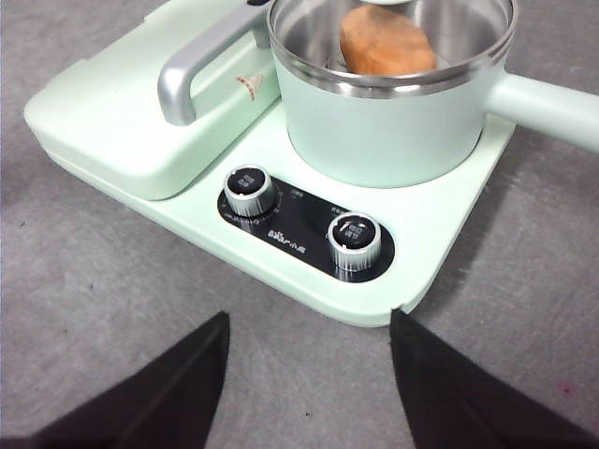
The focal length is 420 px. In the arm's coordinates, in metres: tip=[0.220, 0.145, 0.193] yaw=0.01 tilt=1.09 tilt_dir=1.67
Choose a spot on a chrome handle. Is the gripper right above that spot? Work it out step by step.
Chrome handle: pixel (178, 74)
Where the gripper would land: below the image
Gap right in the image ≈ -0.098 m
Gap up in the image ≈ 0.213 m
Image right, in the arm's axes = (cos(yaw), sin(yaw)) = (cos(0.01), sin(0.01)) = (1.000, 0.010)
Image up, in the arm's axes = (-sin(yaw), cos(yaw)) = (-0.010, 1.000)
Move = gap right · image right + gap up · image up = -0.098 · (1.000, 0.010) + 0.213 · (-0.010, 1.000) = (-0.100, 0.212) m
Goal = tip + move = (0.220, 0.145) + (-0.100, 0.212) = (0.120, 0.357) m
Distance to move = √((-0.100)² + 0.212²) = 0.234 m
Lined up (within 0.02 m)? 0.234 ≥ 0.02, so no
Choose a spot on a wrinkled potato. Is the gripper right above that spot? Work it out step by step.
Wrinkled potato: pixel (381, 42)
Where the gripper would land: below the image
Gap right in the image ≈ 0.041 m
Gap up in the image ≈ 0.207 m
Image right, in the arm's axes = (cos(yaw), sin(yaw)) = (cos(0.01), sin(0.01)) = (1.000, 0.010)
Image up, in the arm's axes = (-sin(yaw), cos(yaw)) = (-0.010, 1.000)
Move = gap right · image right + gap up · image up = 0.041 · (1.000, 0.010) + 0.207 · (-0.010, 1.000) = (0.039, 0.207) m
Goal = tip + move = (0.220, 0.145) + (0.039, 0.207) = (0.259, 0.352) m
Distance to move = √(0.039² + 0.207²) = 0.211 m
Lined up (within 0.02 m)? 0.211 ≥ 0.02, so no
